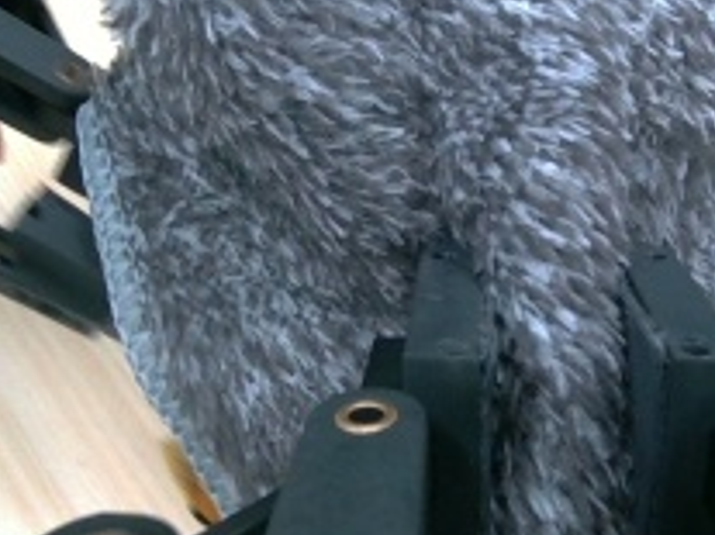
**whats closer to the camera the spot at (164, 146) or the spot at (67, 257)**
The spot at (164, 146)

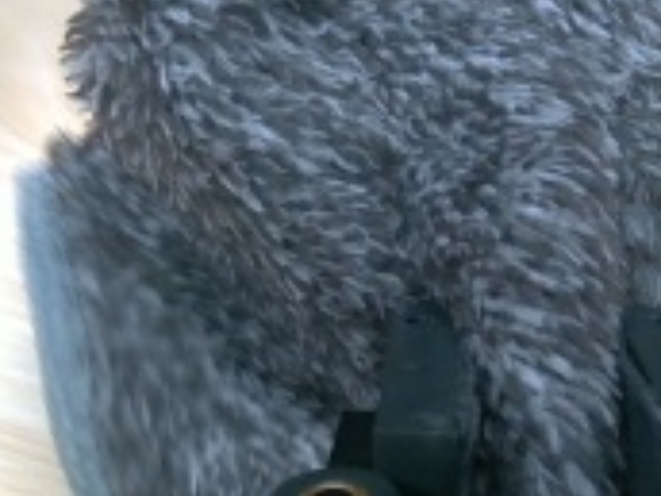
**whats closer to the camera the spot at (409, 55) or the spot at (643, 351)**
The spot at (643, 351)

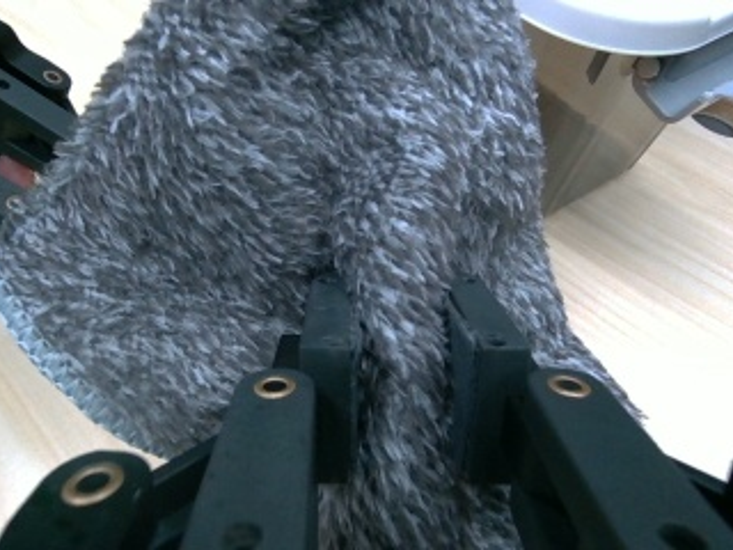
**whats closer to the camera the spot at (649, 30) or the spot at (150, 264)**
The spot at (150, 264)

